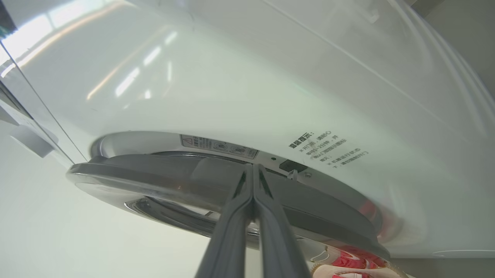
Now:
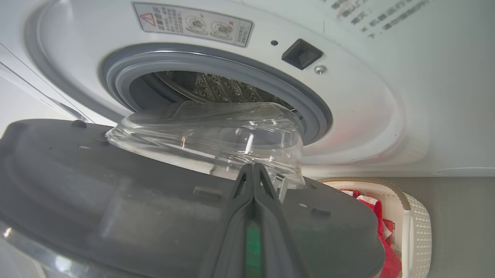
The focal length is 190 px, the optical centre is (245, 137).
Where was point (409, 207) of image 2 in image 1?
out of view
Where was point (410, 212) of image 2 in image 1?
out of view
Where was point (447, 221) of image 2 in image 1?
out of view
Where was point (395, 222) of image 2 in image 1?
out of view
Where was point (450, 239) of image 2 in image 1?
out of view
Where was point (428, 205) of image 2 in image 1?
out of view
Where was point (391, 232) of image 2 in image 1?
out of view
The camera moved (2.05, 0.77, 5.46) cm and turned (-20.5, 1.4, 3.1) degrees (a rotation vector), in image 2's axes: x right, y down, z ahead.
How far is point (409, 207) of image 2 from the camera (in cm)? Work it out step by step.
Match in image 1: out of view, so can't triangulate
Estimated depth ≈ 31.3 cm
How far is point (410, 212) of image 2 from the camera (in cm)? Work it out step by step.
Match in image 1: out of view, so can't triangulate
Estimated depth ≈ 30.7 cm
